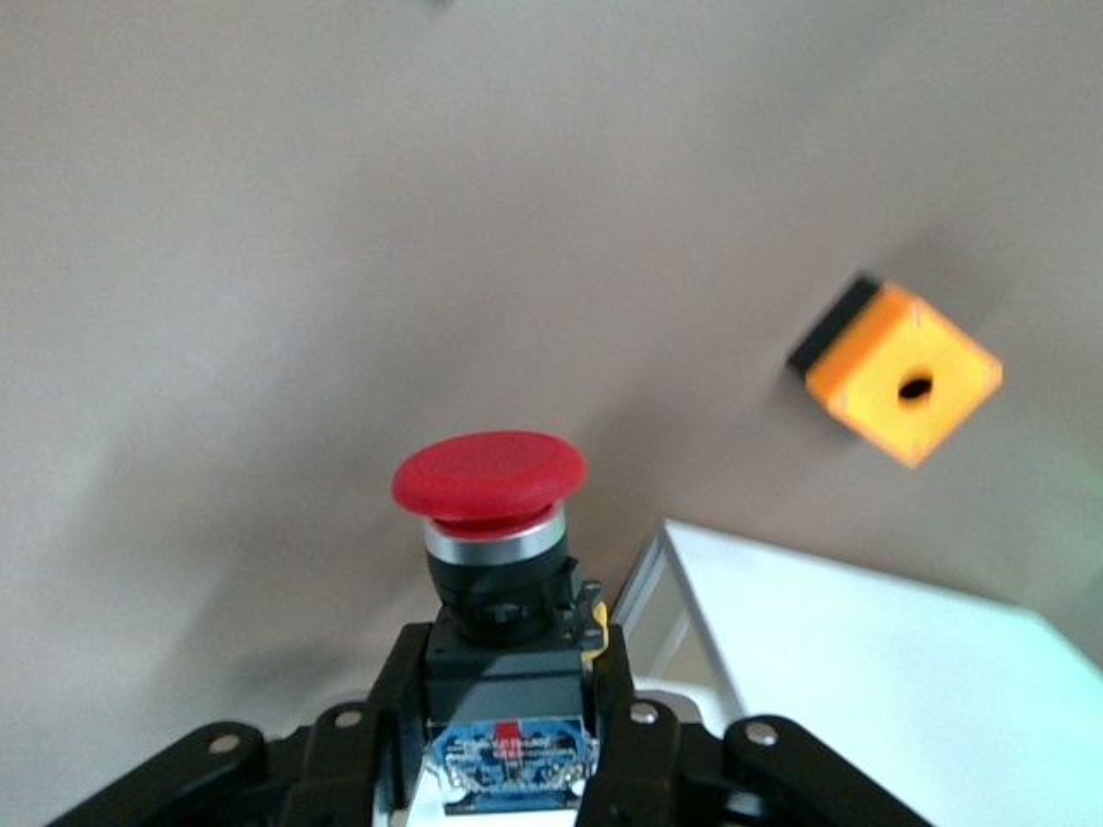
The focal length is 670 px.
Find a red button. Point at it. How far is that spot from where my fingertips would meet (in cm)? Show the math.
Where the fingertips would meet: pixel (511, 659), depth ≈ 16.4 cm
Red button: pixel (492, 481), depth ≈ 13.4 cm
Ahead = object depth - fingertip depth = 13.4 - 16.4 = -3.0 cm
Right of the fingertips ≈ -0.2 cm
Down from the fingertips ≈ -4.7 cm
Distance = √(ahead² + right² + down²) = √((-3.0)² + (-0.2)² + (-4.7)²) = 5.6 cm
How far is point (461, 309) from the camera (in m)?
0.40
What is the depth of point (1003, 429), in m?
0.47
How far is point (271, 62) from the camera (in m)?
0.33
